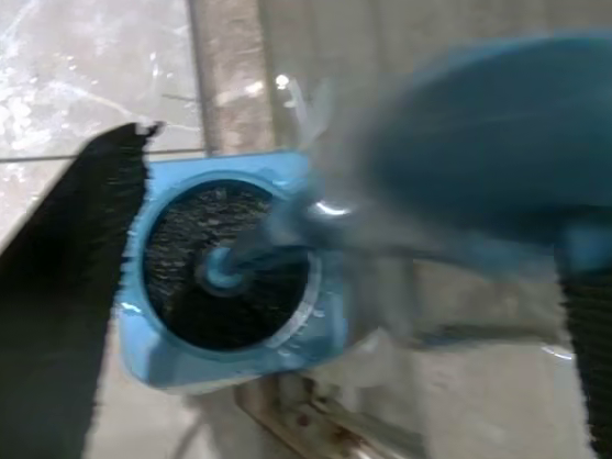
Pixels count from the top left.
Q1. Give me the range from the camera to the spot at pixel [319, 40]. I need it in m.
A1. About 0.486 metres from the camera.

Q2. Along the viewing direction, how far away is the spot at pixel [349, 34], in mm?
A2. 496 millimetres.

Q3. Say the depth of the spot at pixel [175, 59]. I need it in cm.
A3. 48.9 centimetres, roughly.

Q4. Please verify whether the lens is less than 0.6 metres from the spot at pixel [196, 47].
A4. yes

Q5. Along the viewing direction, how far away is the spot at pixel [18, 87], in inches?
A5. Looks like 18.5 inches.

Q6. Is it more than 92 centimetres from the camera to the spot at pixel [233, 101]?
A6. no

